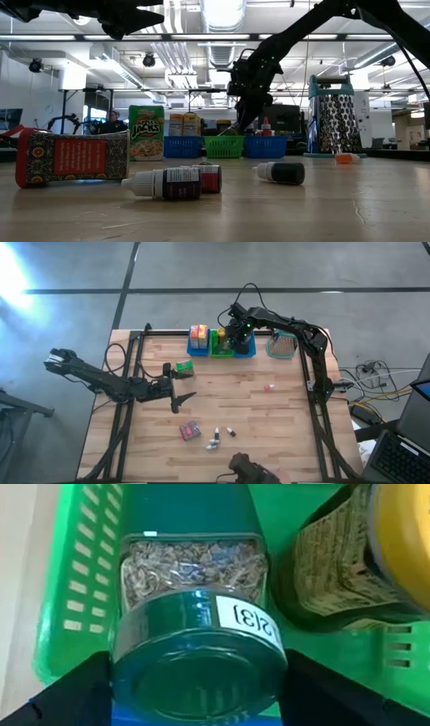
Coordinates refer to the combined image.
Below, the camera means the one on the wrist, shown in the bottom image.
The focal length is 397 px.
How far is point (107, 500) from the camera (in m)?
0.160
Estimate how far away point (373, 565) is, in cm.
9.4
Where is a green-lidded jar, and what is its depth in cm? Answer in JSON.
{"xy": [192, 596], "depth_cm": 9.2}
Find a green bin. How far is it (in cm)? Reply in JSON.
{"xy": [87, 546], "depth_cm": 15.0}
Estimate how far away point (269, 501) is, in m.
0.190
